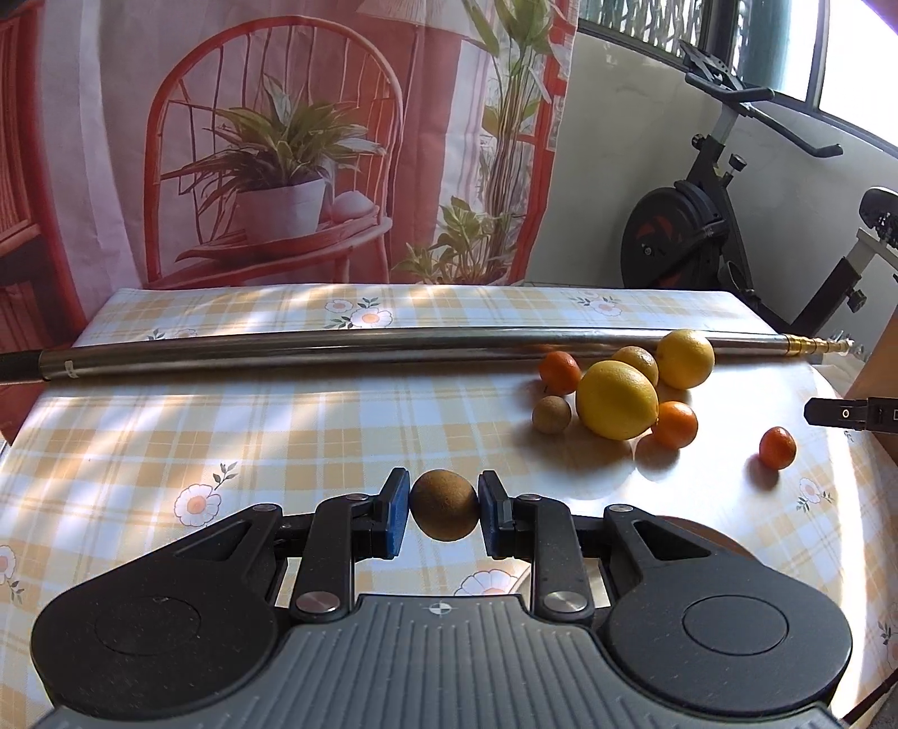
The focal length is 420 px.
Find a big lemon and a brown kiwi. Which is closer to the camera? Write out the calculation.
Big lemon: pixel (616, 400), depth ≈ 26.9 cm
Brown kiwi: pixel (445, 505), depth ≈ 13.3 cm
Depths: 13.3 < 26.9
Answer: brown kiwi
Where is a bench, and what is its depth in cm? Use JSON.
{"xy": [281, 415], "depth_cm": 28.0}
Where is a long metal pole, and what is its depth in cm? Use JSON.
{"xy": [337, 342], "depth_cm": 31.3}
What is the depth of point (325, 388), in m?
0.306
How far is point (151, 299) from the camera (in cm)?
39.1
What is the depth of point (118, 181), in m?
0.348
